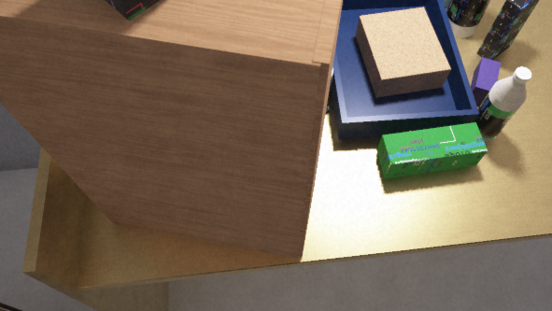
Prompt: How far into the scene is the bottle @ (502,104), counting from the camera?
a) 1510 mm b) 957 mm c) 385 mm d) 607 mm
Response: b) 957 mm

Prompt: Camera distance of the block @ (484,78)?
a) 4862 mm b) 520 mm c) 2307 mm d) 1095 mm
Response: d) 1095 mm

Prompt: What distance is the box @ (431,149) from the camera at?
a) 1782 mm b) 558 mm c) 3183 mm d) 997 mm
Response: d) 997 mm

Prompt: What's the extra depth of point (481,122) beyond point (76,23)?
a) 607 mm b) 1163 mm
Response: a) 607 mm

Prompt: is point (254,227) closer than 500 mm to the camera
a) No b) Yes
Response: a) No

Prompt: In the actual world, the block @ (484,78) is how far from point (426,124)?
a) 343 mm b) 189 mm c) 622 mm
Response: b) 189 mm

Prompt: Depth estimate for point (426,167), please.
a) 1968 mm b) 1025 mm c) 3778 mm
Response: b) 1025 mm

